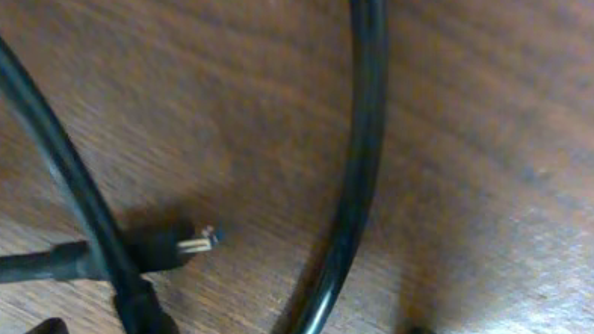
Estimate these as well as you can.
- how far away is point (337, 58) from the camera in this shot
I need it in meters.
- Roughly 0.093 m.
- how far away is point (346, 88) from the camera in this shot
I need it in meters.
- Roughly 0.094 m.
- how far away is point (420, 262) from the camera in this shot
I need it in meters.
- Roughly 0.100 m.
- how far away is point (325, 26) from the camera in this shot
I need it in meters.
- Roughly 0.092 m.
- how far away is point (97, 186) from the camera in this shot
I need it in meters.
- Roughly 0.103 m.
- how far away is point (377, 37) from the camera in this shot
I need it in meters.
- Roughly 0.090 m.
